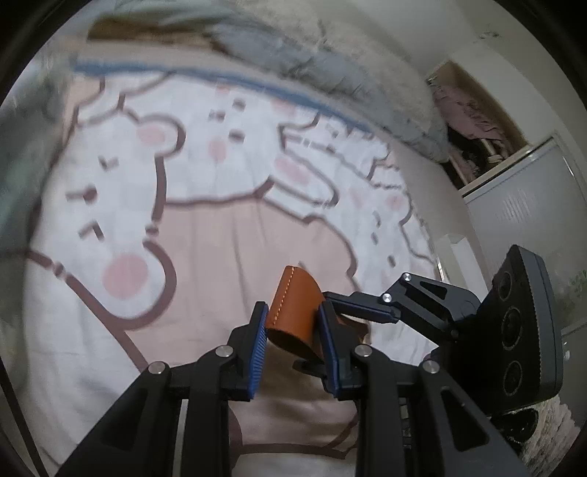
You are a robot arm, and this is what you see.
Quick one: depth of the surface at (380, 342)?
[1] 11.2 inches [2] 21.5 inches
1
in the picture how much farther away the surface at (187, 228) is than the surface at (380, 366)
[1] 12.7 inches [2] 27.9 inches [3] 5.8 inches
3
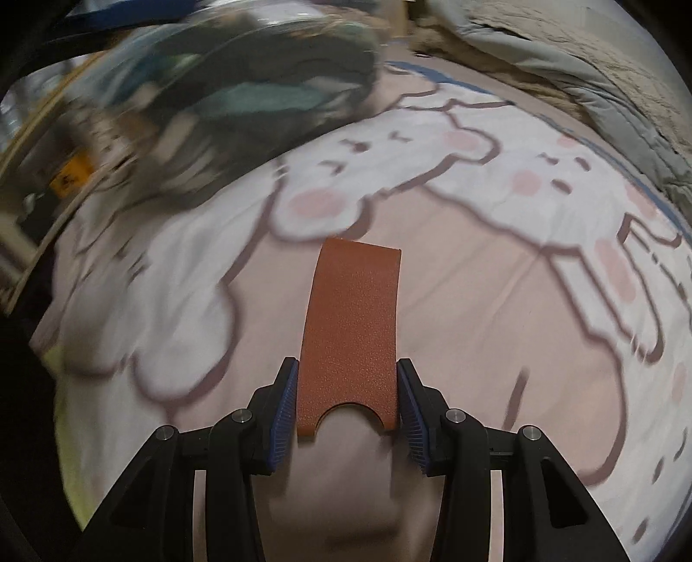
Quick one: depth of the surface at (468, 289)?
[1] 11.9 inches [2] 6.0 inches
2
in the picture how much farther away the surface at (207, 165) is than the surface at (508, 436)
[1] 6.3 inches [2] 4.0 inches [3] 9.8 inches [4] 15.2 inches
1
